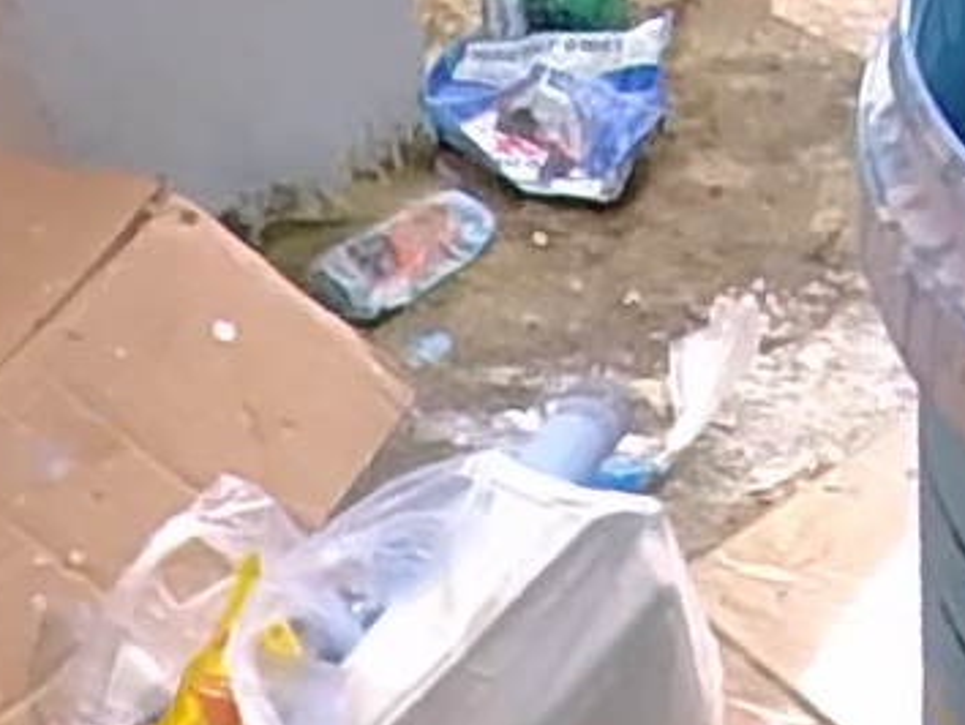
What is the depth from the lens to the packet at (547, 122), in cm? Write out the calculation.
Edges: (422, 104), (667, 104)
True size across the view ≈ 15.3 cm
Apparent size = 667 − 422 = 245 px
Focal length ≈ 1710 px
Depth = focal length × true size / apparent size = 1710 × 15.3 / 245 = 106.8 cm
